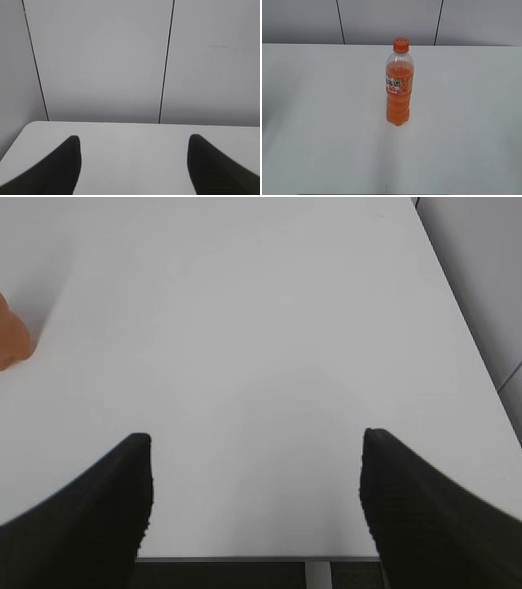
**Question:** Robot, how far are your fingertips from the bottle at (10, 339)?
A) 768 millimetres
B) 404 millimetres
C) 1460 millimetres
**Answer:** B) 404 millimetres

